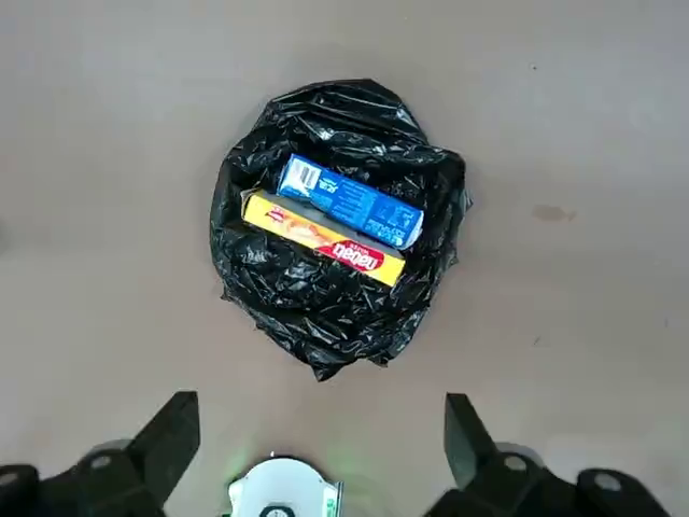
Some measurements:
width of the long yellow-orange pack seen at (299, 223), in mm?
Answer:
40 mm
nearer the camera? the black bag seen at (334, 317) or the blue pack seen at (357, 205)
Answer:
the blue pack
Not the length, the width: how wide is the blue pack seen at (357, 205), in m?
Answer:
0.051 m
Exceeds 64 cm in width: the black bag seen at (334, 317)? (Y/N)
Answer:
N
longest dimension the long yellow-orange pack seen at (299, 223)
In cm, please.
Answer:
20.6 cm
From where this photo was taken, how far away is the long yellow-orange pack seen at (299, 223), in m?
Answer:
0.485 m
